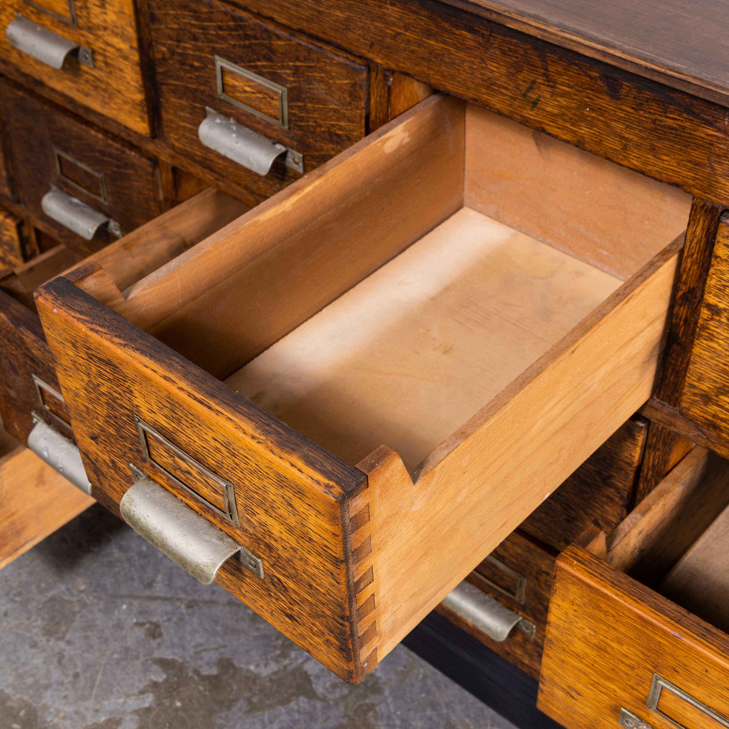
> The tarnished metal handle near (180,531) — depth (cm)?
Approximately 81.4 centimeters.
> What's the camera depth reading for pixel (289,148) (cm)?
Depth: 103.9 centimeters.
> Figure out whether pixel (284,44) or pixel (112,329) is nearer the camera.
Pixel (112,329) is nearer.
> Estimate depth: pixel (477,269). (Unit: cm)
Pixel (477,269) sits about 102.2 centimeters away.
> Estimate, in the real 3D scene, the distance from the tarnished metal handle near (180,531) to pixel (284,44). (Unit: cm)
Somewhere around 34.2 centimeters.
